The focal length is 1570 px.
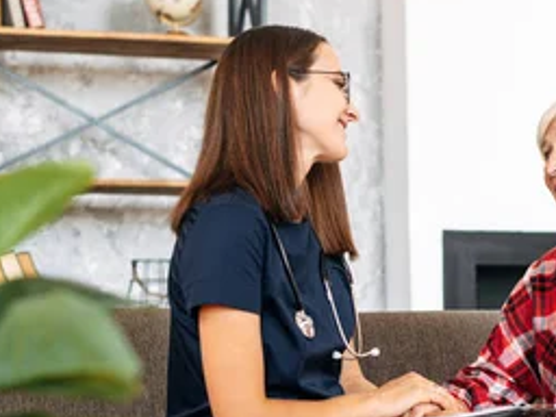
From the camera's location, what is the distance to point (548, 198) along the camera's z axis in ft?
15.9

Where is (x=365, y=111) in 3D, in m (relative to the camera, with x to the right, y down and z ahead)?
(0.28, -0.30, 4.97)

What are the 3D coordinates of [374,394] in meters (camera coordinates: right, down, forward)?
(0.14, 0.26, 2.21)

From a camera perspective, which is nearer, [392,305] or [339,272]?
[339,272]

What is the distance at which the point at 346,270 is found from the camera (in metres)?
2.54

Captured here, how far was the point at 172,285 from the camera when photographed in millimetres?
2263

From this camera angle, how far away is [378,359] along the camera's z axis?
2821 millimetres

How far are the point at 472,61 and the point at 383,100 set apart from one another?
331 mm

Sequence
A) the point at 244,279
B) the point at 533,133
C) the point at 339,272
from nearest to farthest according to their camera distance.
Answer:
the point at 244,279 < the point at 339,272 < the point at 533,133

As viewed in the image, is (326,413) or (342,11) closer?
(326,413)

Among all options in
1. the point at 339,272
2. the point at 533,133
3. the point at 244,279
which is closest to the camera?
the point at 244,279

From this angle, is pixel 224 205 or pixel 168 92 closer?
pixel 224 205

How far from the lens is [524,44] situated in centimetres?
486

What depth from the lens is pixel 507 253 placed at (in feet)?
15.6

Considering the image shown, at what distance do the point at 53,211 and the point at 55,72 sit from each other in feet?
12.7

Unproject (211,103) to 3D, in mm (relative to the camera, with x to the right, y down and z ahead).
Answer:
(-100, -158, 2376)

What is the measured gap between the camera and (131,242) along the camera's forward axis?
15.7 ft

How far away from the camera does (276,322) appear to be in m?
2.27

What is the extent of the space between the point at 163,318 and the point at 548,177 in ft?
2.40

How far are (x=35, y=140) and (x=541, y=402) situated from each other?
2428 millimetres

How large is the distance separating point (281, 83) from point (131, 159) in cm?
249

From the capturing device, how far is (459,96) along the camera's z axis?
4.79 m

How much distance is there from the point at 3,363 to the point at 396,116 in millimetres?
4032
